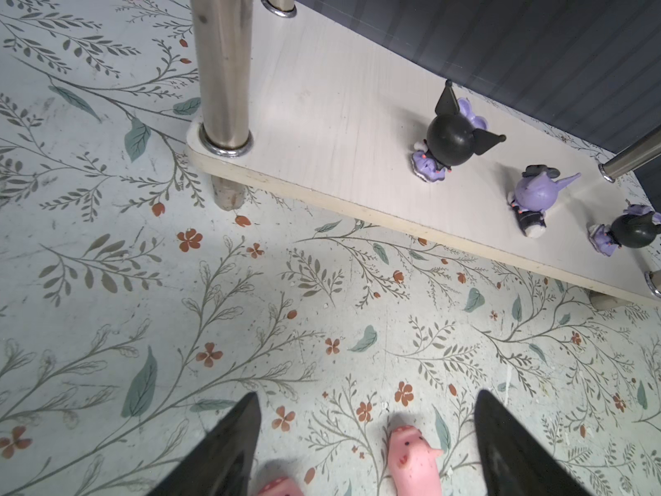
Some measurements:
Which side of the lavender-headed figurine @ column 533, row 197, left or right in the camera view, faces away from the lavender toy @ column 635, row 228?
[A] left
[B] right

A

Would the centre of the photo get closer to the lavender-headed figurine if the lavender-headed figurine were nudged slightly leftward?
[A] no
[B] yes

B

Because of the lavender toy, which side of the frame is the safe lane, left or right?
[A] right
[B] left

B

